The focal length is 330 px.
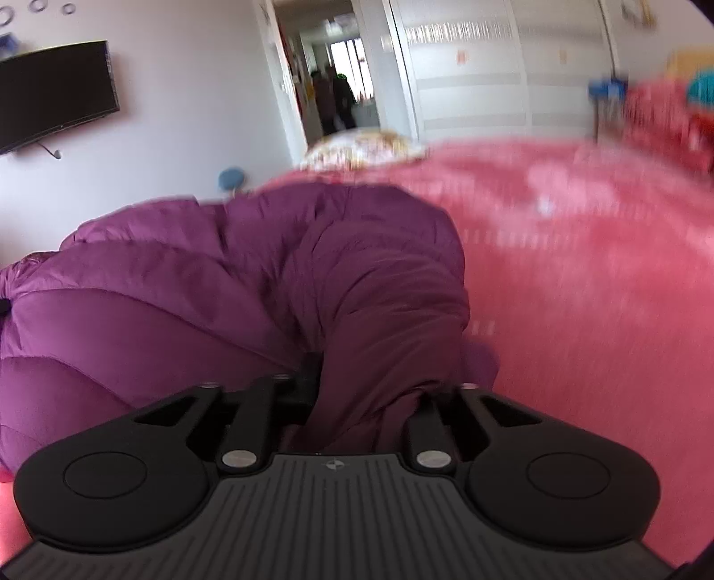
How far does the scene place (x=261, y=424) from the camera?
0.231 feet

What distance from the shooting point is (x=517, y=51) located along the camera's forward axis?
149.5cm

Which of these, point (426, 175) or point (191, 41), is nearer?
point (426, 175)

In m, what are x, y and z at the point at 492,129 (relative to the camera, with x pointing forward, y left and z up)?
(1.876, -0.938, 1.113)

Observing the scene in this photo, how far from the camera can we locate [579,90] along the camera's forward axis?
1470 mm

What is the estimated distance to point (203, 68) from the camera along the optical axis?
1.718 metres

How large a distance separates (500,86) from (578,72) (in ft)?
1.968

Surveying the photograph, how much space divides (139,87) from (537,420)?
216.2cm

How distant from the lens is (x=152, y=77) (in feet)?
4.483

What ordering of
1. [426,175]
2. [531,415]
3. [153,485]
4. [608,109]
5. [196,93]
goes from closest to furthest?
1. [153,485]
2. [531,415]
3. [426,175]
4. [608,109]
5. [196,93]

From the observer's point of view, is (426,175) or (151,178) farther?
(151,178)

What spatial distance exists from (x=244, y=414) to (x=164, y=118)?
214.4cm

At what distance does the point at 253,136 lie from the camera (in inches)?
91.31

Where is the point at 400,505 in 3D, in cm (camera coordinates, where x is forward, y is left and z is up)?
(4.6, -0.8, -3.5)

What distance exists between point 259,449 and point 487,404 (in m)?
0.060

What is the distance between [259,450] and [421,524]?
3.6 cm

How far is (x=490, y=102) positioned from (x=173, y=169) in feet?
6.779

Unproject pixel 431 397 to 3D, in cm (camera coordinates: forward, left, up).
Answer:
(8.7, -2.2, -2.9)

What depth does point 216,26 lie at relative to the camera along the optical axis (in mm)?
1693

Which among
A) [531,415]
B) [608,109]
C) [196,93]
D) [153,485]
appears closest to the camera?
[153,485]

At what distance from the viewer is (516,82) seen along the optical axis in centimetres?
162.9

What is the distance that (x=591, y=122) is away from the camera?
1.559 metres
